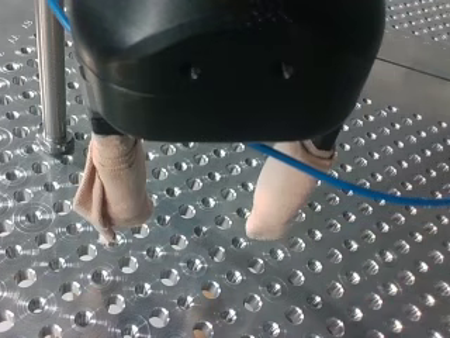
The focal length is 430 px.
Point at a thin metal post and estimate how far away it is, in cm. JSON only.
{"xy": [55, 138], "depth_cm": 22.9}
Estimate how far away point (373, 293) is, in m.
0.215
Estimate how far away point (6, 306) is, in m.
0.177
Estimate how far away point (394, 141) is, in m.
0.299
